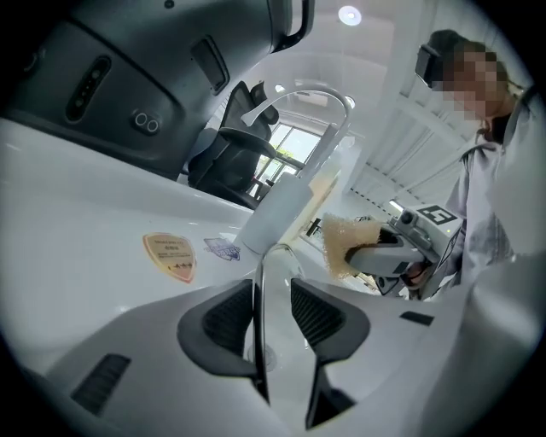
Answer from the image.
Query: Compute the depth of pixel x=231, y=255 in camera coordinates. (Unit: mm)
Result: 127 millimetres
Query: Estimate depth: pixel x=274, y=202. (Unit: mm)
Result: 163 millimetres
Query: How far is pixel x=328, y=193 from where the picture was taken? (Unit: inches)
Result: 11.3 inches
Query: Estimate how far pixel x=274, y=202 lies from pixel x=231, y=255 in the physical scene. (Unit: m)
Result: 0.082 metres
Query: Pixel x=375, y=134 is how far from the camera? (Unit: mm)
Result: 1543 millimetres
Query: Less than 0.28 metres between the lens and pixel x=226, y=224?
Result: yes
